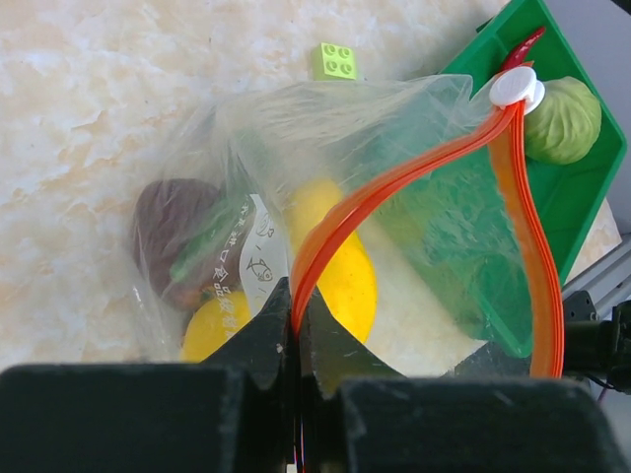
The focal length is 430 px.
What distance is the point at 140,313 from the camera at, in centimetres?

29.1 centimetres

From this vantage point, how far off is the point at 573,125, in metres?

0.486 metres

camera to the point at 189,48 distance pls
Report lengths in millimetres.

344 millimetres

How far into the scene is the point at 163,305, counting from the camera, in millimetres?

288 millimetres

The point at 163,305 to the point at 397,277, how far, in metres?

0.223 metres

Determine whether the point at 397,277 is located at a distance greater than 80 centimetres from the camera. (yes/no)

No

